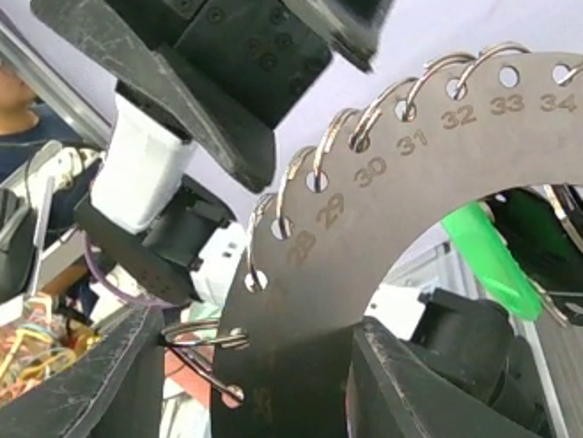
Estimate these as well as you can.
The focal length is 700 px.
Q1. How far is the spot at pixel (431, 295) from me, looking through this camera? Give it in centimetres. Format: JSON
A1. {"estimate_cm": 54.5}

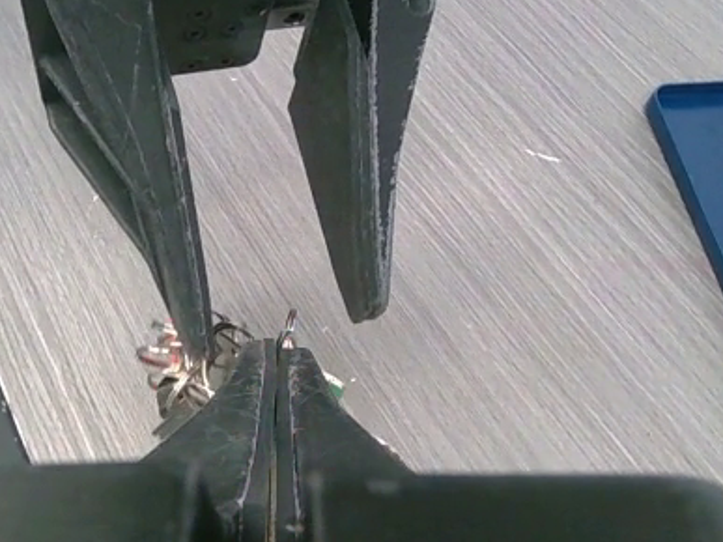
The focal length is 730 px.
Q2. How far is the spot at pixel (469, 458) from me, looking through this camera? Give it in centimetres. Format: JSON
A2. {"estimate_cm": 39.7}

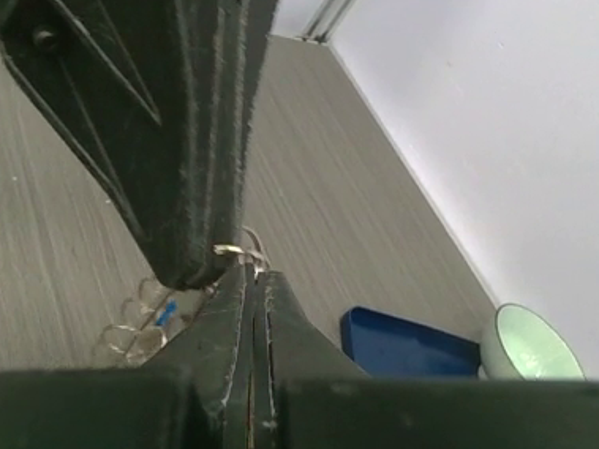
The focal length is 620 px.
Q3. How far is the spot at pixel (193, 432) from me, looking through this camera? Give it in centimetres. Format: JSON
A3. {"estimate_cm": 4.2}

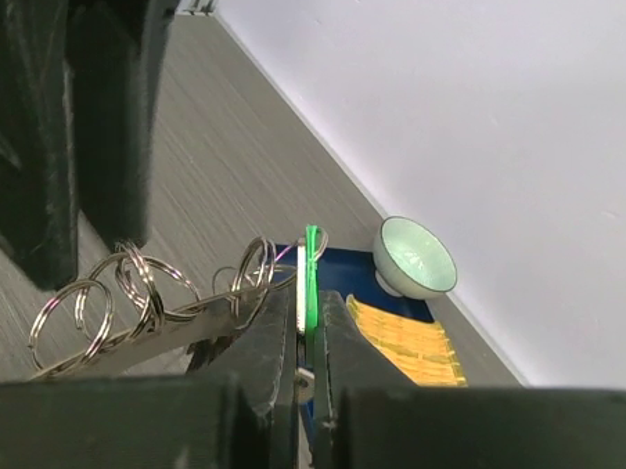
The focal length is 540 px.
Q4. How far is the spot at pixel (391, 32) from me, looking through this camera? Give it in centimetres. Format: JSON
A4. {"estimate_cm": 72.0}

